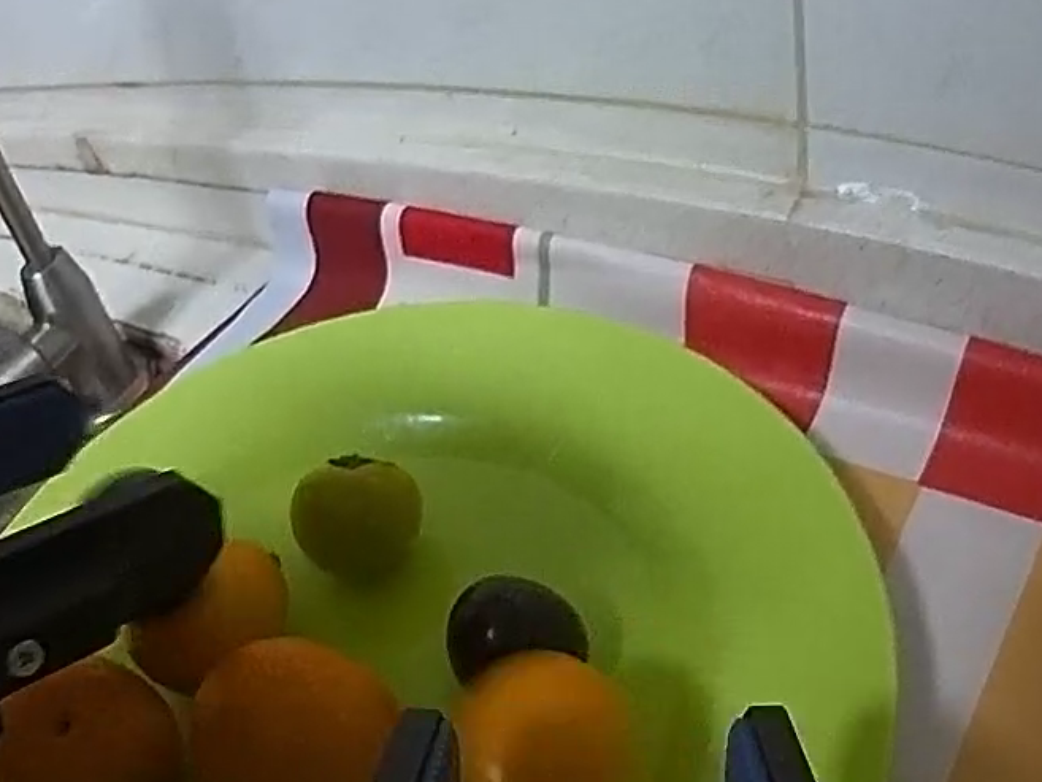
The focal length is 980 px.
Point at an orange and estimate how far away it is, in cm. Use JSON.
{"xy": [538, 744], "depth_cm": 15.2}
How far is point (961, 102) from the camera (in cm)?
19.8
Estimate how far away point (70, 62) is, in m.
0.348
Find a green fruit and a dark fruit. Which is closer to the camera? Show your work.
Green fruit: pixel (354, 513), depth: about 20.6 cm
Dark fruit: pixel (513, 628), depth: about 17.8 cm
Compare the depths: 17.8 < 20.6
Answer: dark fruit
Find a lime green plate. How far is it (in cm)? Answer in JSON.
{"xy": [736, 492], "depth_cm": 20.5}
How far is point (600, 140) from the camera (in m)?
0.255
